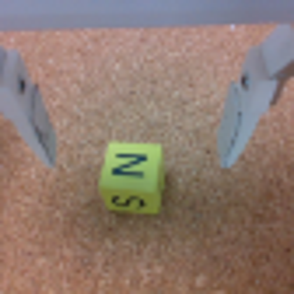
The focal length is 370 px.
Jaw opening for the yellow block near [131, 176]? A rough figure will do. Approximately 4 centimetres
